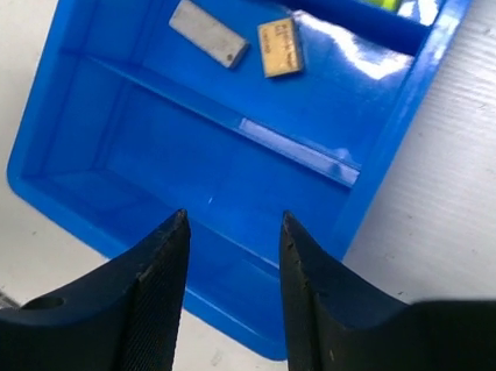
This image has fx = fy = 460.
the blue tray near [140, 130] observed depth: 33.1 centimetres
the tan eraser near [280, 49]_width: 2.3 centimetres
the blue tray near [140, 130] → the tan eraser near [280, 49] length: 12.1 centimetres
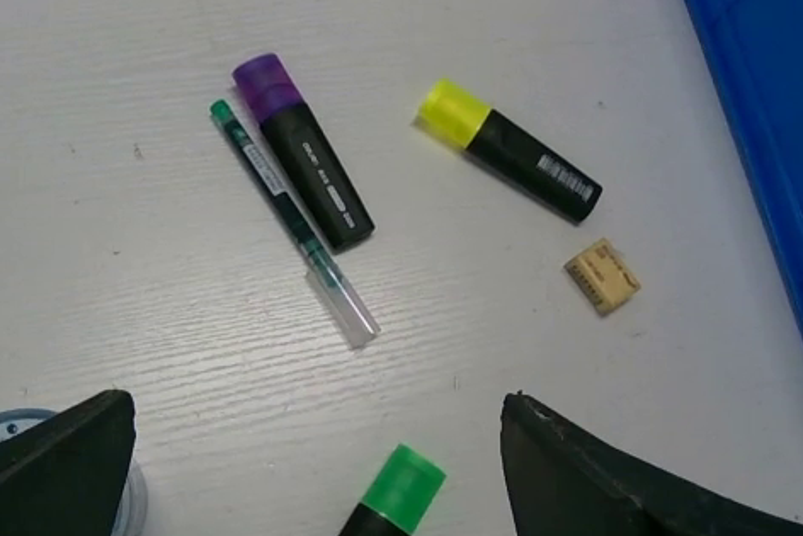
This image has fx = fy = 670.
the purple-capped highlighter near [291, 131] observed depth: 32.5 centimetres
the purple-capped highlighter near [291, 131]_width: 2.5 centimetres
